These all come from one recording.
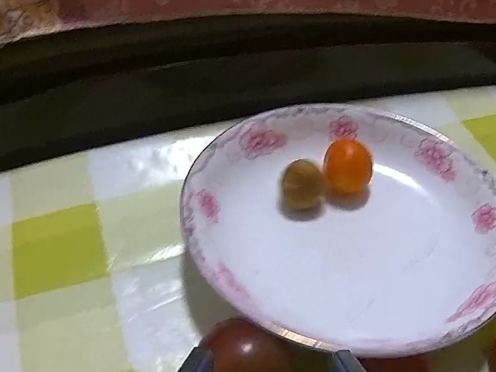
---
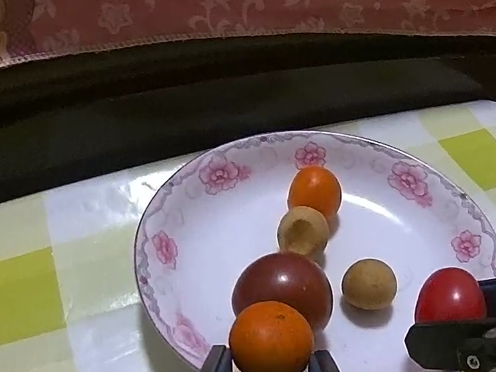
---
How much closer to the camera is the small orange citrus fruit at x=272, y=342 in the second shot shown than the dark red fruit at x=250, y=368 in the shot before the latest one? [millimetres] 34 mm.
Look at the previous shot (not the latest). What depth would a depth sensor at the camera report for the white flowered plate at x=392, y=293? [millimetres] Roughly 237 mm.
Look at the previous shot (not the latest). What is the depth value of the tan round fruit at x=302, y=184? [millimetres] Roughly 264 mm.
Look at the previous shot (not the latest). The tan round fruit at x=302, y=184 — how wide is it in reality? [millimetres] Roughly 26 mm.
